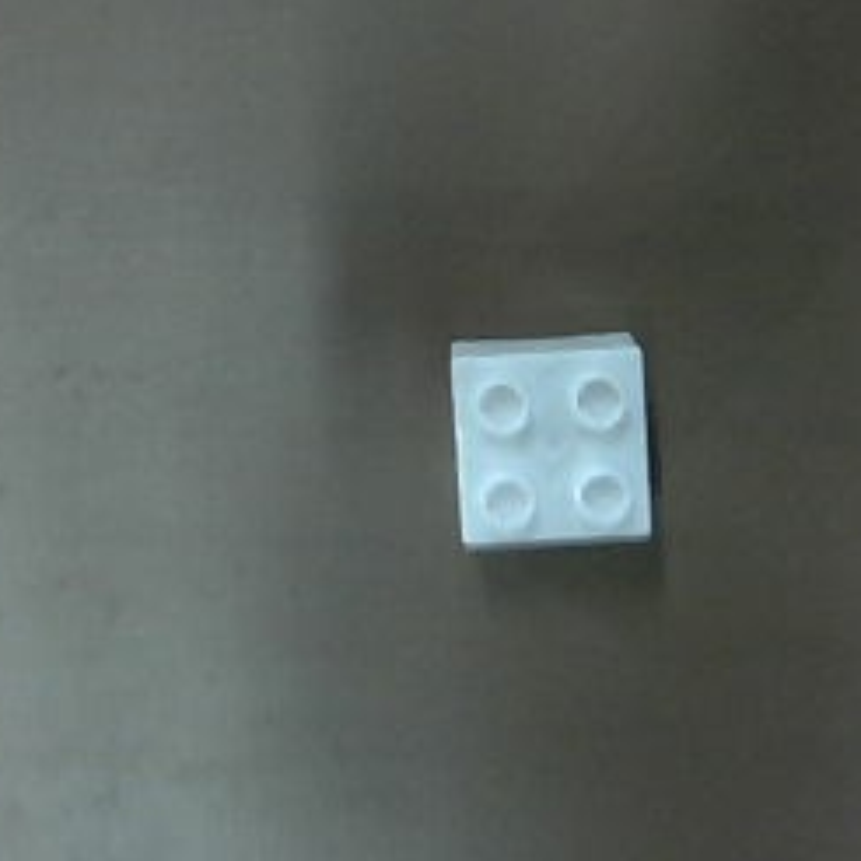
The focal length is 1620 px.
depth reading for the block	26.1 centimeters.
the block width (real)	3.0 centimeters.
